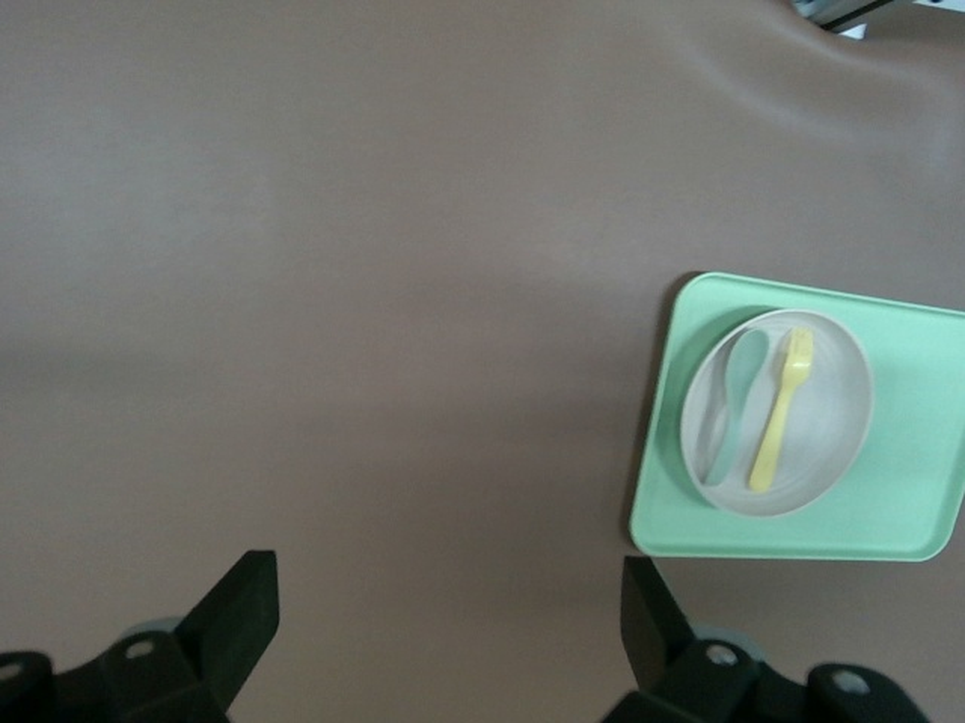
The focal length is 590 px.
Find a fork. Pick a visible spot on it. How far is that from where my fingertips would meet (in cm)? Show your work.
Where the fingertips would meet: at (450, 588), depth ≈ 16.4 cm
Fork: at (781, 411), depth ≈ 53.2 cm
Forward = object depth - fingertip depth = 53.2 - 16.4 = 36.8 cm
Right of the fingertips ≈ 28.0 cm
Down from the fingertips ≈ -2.2 cm
Distance = sqrt(forward^2 + right^2 + down^2) = sqrt(36.8^2 + 28.0^2 + (-2.2)^2) = 46.3 cm
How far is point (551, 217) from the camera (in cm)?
47.4
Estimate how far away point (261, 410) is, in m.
0.454
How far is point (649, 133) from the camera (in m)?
0.478
